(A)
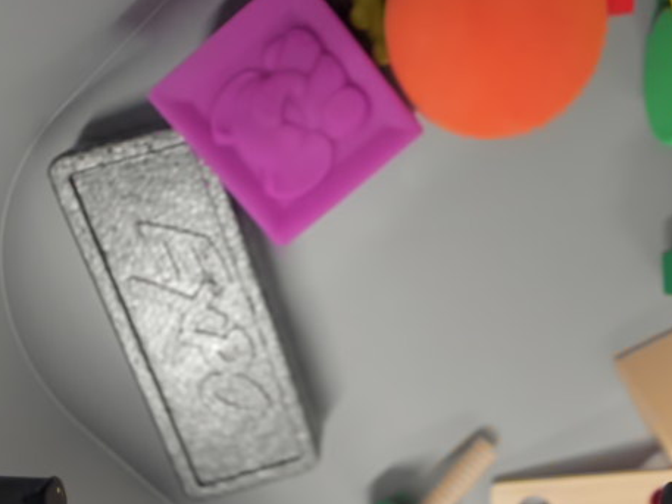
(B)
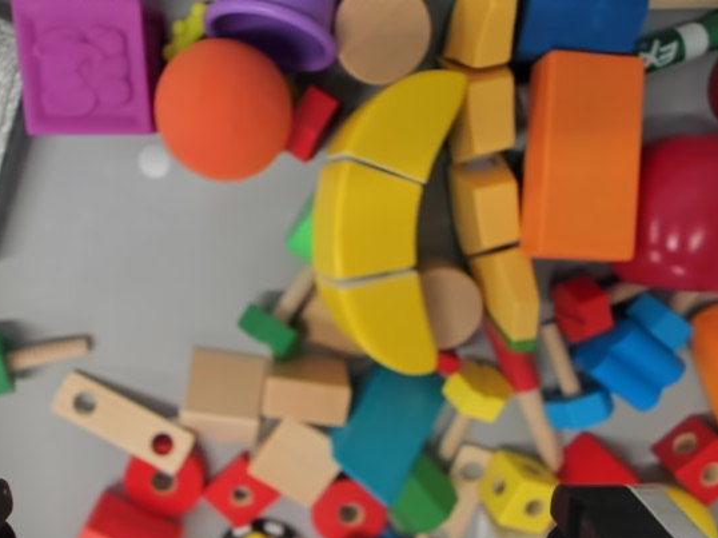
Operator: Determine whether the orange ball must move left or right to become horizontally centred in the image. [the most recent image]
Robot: right
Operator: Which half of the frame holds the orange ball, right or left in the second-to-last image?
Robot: right
